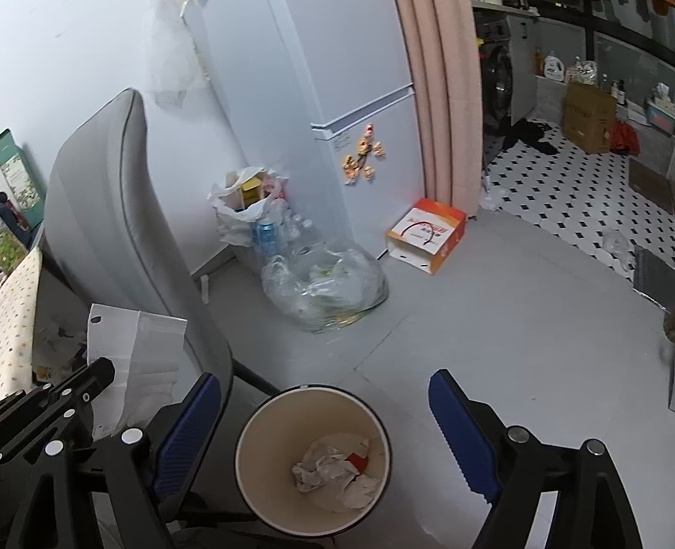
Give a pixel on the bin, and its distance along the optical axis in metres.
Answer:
(314, 392), 0.451 metres

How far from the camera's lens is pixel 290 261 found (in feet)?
3.12

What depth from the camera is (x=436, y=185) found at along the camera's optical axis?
1.15 meters

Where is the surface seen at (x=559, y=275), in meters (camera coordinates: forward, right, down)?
(0.931, 0.841, -0.008)

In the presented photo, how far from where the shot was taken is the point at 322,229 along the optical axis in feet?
3.62

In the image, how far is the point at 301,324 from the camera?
0.99 metres

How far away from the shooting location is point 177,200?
41.91 inches

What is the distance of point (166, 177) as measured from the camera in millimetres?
988

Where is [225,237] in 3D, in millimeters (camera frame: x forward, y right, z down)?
(1055, -405, -138)

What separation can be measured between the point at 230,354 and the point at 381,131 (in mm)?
765

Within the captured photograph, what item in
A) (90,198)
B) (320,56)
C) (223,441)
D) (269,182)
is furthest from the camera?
(269,182)

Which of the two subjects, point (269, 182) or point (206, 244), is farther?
point (206, 244)

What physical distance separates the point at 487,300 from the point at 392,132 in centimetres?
63.9

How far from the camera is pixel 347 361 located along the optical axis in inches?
36.15

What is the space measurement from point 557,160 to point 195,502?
237.5 cm

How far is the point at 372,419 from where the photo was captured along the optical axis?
0.40 m

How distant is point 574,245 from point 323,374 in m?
1.14

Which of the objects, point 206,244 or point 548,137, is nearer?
point 206,244
